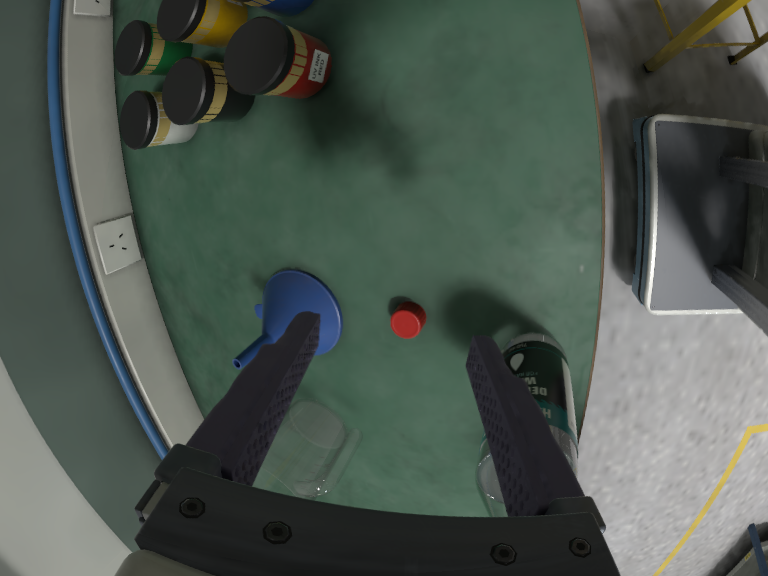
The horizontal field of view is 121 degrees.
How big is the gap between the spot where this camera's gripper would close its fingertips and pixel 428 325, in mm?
224

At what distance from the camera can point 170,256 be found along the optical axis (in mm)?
504

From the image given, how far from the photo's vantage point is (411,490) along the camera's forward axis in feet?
1.642

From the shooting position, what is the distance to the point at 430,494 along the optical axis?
490 millimetres

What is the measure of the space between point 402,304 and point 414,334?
3.4 centimetres

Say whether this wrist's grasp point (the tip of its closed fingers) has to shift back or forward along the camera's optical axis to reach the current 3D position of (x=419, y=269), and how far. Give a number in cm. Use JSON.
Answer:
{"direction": "forward", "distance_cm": 20.0}

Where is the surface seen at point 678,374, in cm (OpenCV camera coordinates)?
(113.3, 33.3, 105.0)

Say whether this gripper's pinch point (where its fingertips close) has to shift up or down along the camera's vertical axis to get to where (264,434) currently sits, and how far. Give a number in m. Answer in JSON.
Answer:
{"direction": "down", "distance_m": 0.017}

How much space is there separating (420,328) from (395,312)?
0.099 ft

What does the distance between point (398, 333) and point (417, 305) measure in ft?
0.116

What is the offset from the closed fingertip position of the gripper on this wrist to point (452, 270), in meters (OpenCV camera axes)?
(0.063, -0.042, 0.188)

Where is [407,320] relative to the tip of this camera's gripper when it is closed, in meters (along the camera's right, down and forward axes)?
(0.019, 0.009, 0.201)

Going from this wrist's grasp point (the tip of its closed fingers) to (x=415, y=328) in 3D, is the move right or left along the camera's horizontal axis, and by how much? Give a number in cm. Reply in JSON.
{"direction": "right", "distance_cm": 2.7}

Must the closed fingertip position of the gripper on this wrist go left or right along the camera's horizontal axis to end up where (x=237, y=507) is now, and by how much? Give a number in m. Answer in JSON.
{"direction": "left", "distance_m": 0.030}

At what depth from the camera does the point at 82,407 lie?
1.445 feet

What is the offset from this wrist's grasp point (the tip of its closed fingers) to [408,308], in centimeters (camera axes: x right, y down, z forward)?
(2.0, -0.4, 20.1)

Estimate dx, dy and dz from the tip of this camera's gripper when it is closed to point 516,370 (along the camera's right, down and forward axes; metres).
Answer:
(0.108, 0.046, 0.124)

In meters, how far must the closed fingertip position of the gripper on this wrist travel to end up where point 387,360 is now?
0.263

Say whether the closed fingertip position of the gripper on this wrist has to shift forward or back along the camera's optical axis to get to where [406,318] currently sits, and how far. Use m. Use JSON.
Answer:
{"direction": "forward", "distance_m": 0.201}

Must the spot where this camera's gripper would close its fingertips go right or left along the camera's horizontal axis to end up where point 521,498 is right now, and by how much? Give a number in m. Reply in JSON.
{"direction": "right", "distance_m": 0.030}
